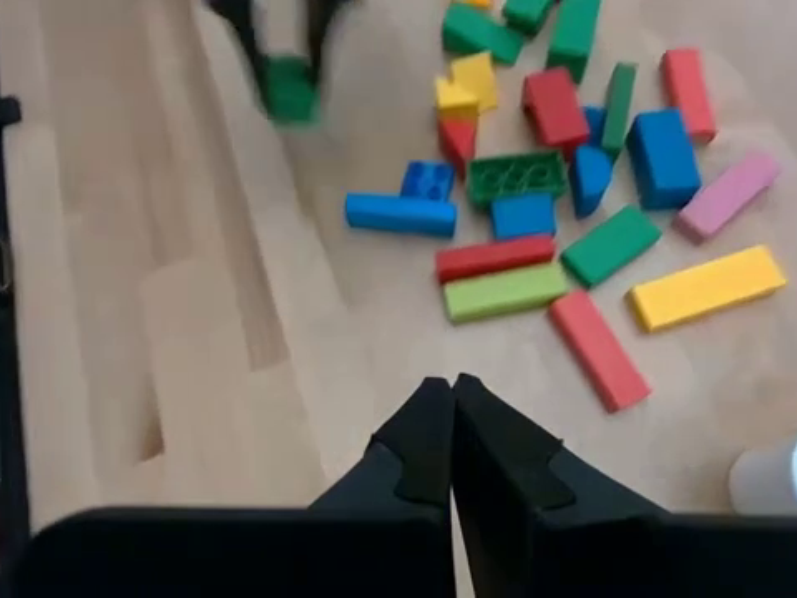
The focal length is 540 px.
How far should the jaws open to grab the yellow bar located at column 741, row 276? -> 3.0 centimetres
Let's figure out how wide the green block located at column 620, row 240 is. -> 3.1 centimetres
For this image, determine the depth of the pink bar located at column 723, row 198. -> 35.0 centimetres
